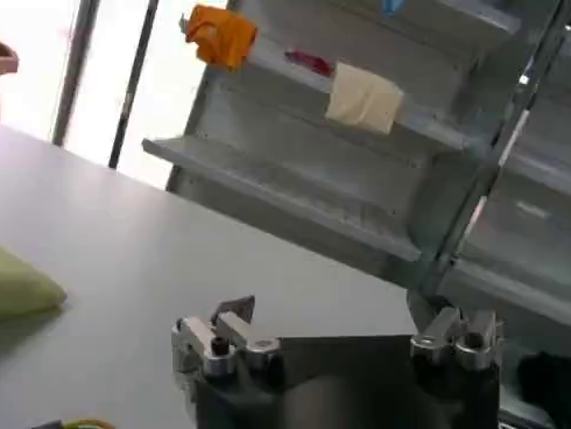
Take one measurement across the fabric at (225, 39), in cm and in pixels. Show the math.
Real size ~ 18.7 cm
Endpoints: (186, 28), (250, 46)
Size in the image = sqrt((250 - 186)**2 + (46 - 28)**2) = 66 px
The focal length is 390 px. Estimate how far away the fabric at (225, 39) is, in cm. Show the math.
Depth = focal length * real size / size in the image = 390 * 18.7 / 66 = 110.5 cm
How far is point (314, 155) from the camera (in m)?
1.493
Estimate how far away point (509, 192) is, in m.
1.459
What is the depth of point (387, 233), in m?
1.234
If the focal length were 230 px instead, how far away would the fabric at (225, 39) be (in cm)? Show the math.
Depth = focal length * real size / size in the image = 230 * 18.7 / 66 = 65.2 cm
